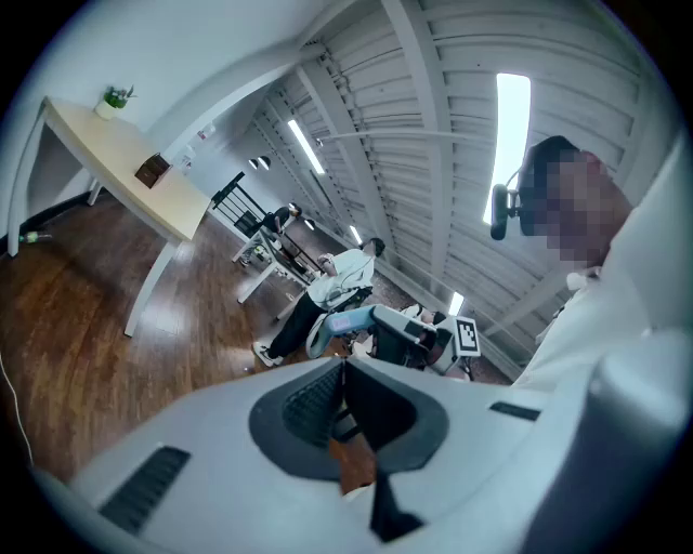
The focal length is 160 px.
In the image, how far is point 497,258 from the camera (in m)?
1.901

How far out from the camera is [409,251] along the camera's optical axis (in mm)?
4073

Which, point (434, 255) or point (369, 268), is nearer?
point (369, 268)

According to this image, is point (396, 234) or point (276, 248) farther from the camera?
point (396, 234)

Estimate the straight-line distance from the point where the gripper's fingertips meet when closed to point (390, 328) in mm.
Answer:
132

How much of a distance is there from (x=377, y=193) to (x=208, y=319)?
11.017 feet

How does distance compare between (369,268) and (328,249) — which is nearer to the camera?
(369,268)

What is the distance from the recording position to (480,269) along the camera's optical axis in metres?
2.389

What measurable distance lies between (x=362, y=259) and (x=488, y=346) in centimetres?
404.8

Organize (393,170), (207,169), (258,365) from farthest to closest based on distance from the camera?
(207,169) > (393,170) > (258,365)

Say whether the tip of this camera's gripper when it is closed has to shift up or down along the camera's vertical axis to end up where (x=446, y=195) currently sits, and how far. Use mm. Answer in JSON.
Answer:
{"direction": "up", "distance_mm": 1064}

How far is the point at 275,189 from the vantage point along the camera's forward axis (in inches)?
184.58

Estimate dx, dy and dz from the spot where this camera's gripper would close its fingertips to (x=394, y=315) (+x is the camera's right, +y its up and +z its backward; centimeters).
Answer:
(6.5, -0.6, -12.3)

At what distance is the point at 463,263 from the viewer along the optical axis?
8.624 ft

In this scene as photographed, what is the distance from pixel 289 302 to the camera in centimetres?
308.5

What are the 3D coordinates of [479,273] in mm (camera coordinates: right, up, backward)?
(2391, 45, -2451)

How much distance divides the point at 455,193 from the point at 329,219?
3.470 metres

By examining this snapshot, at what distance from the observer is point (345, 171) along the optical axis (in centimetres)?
337.8

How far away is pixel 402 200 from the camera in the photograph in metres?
2.811

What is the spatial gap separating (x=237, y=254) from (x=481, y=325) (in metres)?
5.328

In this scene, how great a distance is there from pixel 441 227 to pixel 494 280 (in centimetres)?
141.2

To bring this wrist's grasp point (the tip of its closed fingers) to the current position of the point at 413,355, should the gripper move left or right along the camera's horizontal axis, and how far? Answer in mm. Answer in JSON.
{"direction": "right", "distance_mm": 93}

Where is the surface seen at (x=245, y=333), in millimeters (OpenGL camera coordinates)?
(-983, -571, -1407)

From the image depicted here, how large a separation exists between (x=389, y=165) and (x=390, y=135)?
0.520 metres

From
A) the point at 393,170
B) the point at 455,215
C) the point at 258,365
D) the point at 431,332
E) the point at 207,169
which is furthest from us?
the point at 207,169

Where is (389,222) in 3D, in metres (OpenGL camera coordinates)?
(1.052, 1.290, -3.757)

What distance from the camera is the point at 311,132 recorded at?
9.589 ft
